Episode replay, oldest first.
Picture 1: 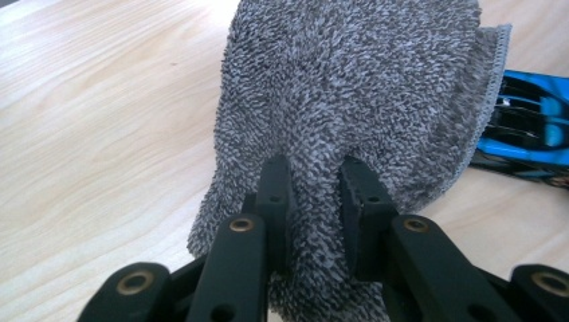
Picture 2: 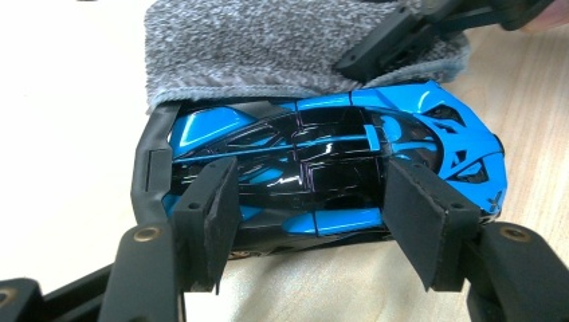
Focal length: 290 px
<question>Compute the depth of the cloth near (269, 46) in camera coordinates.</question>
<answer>Approx. 12.2 cm.</answer>
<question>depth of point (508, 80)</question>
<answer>Approx. 16.1 cm.</answer>
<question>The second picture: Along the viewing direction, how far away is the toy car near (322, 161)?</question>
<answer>Approx. 9.5 cm.</answer>
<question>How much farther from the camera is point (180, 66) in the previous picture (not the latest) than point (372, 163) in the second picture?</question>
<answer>12.5 cm.</answer>
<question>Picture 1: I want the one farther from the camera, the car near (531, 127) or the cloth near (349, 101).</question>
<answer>The car.</answer>
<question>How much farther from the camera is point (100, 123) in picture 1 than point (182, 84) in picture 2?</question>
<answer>9.8 cm.</answer>
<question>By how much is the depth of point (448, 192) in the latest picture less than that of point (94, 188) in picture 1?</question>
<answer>11.9 cm.</answer>
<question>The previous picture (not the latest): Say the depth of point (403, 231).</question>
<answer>Approx. 6.7 cm.</answer>
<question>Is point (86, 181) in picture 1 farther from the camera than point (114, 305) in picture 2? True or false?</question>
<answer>True.</answer>
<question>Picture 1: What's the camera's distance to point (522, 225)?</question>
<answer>Approx. 17.7 cm.</answer>
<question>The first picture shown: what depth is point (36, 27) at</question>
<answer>Approx. 23.7 cm.</answer>
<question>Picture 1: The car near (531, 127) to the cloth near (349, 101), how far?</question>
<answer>Approx. 14.5 cm.</answer>
